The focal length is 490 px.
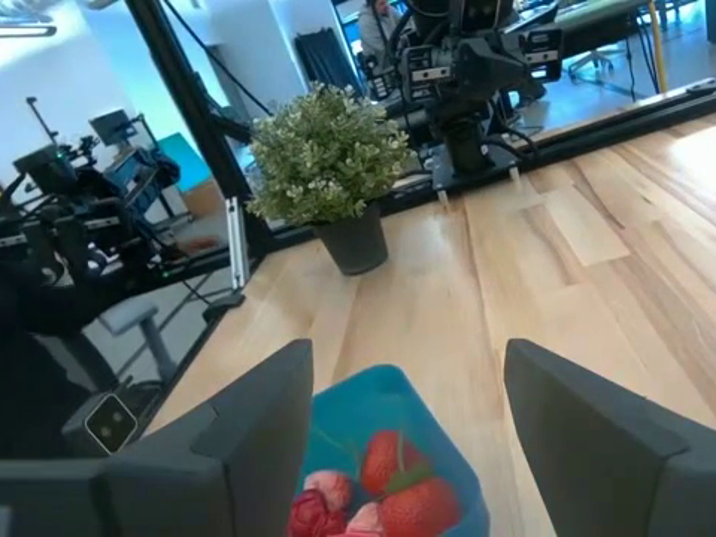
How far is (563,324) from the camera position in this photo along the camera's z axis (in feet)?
1.218

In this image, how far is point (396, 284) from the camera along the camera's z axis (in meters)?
0.544

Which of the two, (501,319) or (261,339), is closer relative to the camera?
(501,319)

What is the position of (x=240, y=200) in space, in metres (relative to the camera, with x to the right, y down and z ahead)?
(-0.188, -0.109, 0.786)

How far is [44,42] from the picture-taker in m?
4.227

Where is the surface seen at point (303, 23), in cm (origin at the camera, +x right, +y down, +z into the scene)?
(-52.6, -239.0, 471.7)

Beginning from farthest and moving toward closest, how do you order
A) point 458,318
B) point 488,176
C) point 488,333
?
point 488,176
point 458,318
point 488,333

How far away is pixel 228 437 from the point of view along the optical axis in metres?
0.063

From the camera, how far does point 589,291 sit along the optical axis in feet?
1.294

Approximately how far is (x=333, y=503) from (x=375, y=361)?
0.158 m

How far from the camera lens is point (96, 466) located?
0.115ft

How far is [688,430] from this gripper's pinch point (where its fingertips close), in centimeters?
5.5

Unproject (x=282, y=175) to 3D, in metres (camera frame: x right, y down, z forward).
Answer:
(-0.080, -0.099, 0.517)

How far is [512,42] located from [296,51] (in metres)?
4.663

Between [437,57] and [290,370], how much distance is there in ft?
1.701

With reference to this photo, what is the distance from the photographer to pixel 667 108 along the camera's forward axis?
26.68 inches

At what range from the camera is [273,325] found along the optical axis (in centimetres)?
56.5

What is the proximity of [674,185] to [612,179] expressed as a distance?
0.081 metres

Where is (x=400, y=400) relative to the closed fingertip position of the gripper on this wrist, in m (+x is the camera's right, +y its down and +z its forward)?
(0.012, 0.060, 0.179)

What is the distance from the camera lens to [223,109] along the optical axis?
75.1cm

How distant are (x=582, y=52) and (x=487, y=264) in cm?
67.4

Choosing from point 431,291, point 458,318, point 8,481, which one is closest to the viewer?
point 8,481

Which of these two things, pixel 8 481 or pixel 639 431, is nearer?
pixel 8 481

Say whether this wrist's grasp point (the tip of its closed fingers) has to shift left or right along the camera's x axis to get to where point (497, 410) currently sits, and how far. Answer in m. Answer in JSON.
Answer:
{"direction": "right", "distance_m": 0.080}

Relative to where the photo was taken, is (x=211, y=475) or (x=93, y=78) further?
(x=93, y=78)

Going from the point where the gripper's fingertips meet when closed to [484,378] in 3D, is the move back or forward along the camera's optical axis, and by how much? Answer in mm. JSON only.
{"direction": "forward", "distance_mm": 243}
